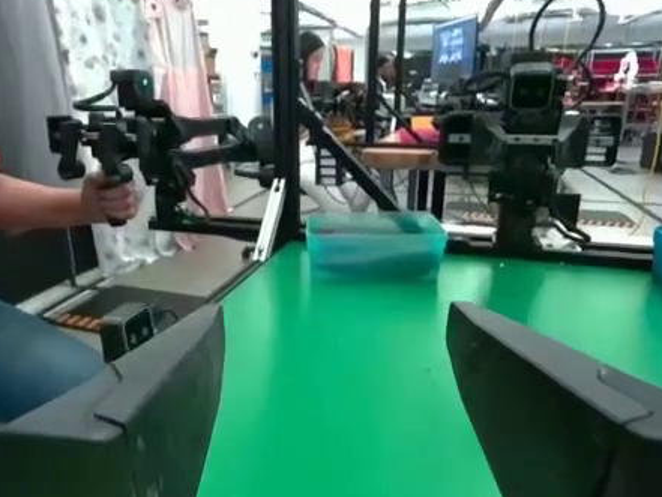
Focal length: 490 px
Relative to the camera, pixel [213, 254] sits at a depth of 3.722 meters.
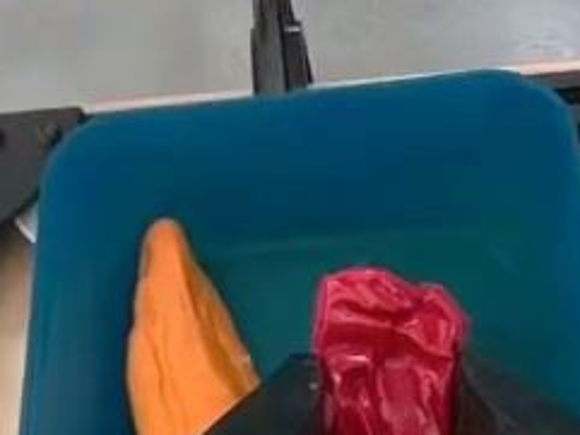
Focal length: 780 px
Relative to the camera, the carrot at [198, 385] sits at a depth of 0.200 meters.
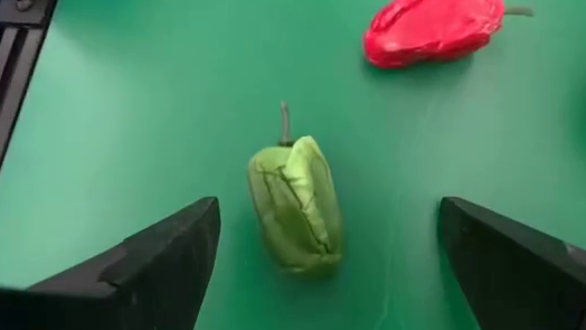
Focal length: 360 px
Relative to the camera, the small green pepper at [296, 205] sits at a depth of 0.098 meters.
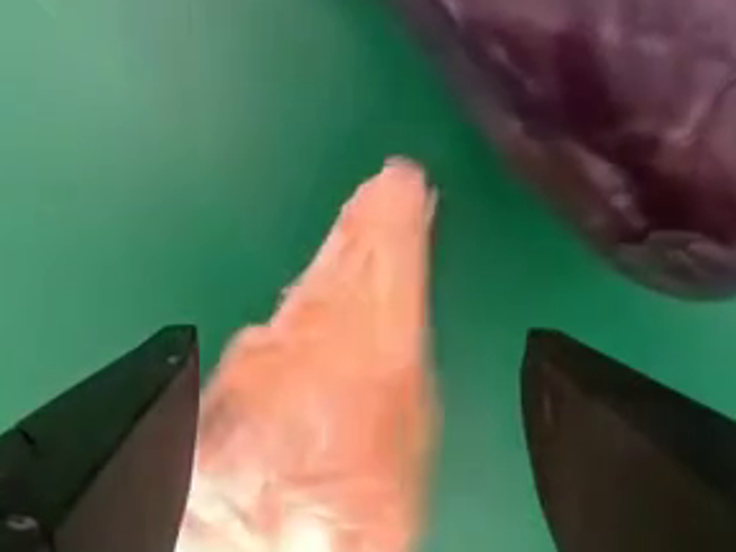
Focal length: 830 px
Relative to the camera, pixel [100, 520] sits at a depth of 0.070 meters.
